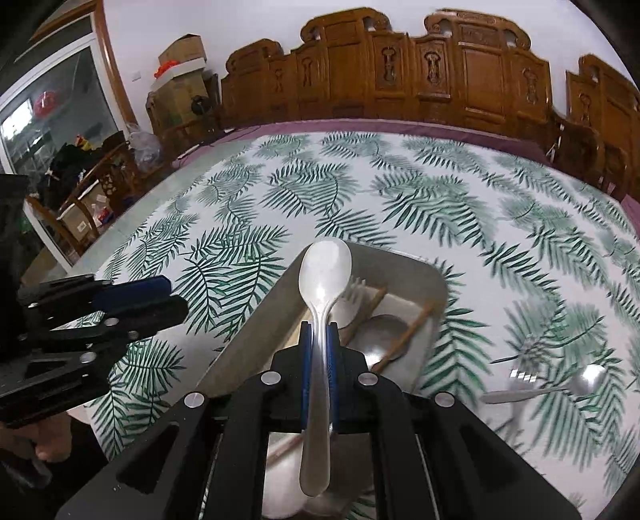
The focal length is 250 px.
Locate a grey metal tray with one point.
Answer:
[256, 328]

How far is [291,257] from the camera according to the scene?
0.29m

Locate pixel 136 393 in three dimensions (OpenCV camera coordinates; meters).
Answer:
(-0.202, 0.137, 0.191)

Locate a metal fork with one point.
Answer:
(520, 372)

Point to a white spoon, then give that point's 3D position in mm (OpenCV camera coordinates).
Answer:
[325, 272], at (4, 1, 139)

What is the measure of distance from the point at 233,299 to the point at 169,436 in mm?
218

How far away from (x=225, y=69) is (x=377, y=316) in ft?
6.88

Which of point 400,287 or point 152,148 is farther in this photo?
point 152,148

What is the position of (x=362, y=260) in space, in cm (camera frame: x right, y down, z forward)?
(3.7, -0.8, 20.7)

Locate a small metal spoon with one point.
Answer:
(576, 384)

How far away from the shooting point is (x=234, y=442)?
0.167 ft

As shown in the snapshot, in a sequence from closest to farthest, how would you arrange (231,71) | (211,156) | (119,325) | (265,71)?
1. (119,325)
2. (211,156)
3. (265,71)
4. (231,71)

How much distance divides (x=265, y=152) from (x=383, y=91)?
0.83 metres

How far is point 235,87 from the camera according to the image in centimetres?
137.5

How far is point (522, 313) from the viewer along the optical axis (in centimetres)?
17.5

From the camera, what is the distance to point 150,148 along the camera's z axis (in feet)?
4.40

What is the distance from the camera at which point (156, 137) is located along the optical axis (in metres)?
1.37

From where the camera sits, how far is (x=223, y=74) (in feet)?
4.49

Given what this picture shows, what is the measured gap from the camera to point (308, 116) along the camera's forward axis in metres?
1.25

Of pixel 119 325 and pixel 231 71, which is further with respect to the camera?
pixel 231 71

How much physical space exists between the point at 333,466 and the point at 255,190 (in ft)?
1.42
